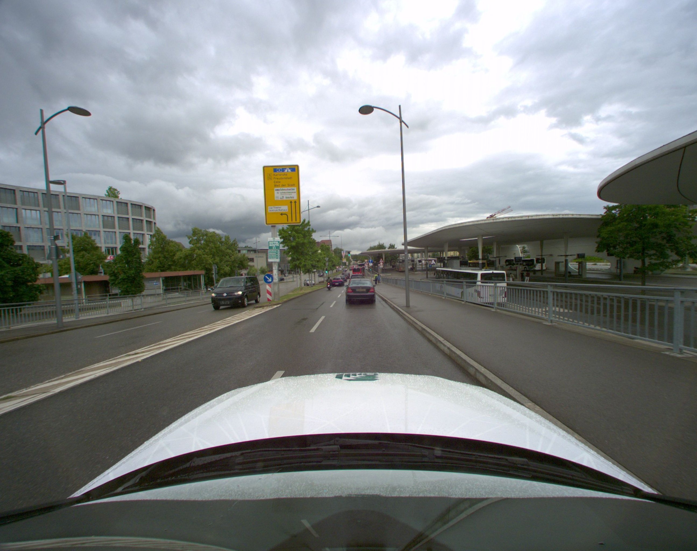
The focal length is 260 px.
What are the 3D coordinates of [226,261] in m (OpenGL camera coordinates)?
(-22.38, 2.19, -46.13)

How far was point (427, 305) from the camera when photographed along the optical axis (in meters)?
11.0

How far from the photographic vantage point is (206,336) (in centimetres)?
699

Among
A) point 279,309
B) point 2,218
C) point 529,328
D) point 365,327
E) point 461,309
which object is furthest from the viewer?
point 2,218

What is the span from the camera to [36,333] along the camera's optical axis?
30.6ft

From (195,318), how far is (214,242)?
38.2m

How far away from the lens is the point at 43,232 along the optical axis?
5349 cm

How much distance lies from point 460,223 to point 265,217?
63.1ft

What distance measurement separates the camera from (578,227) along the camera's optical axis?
89.0 feet

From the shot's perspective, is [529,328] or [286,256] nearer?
[529,328]

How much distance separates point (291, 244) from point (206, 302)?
29.8ft

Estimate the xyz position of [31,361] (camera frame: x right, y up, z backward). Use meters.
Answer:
(-6.97, -1.88, -5.65)

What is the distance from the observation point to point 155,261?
4465 cm

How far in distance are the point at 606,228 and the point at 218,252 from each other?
53615 mm

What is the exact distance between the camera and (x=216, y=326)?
8.40 m

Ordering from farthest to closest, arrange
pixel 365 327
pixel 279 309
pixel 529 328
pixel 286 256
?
pixel 286 256 → pixel 279 309 → pixel 365 327 → pixel 529 328

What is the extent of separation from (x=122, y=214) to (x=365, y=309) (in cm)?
7890

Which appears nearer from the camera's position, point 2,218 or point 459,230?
point 459,230

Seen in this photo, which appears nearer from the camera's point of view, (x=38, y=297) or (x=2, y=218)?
(x=38, y=297)

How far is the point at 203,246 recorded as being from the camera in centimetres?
4510

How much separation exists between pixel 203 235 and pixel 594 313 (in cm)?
5052

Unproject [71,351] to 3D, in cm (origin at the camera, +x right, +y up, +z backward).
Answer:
(-699, -190, -647)

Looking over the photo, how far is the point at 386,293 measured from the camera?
19384 millimetres
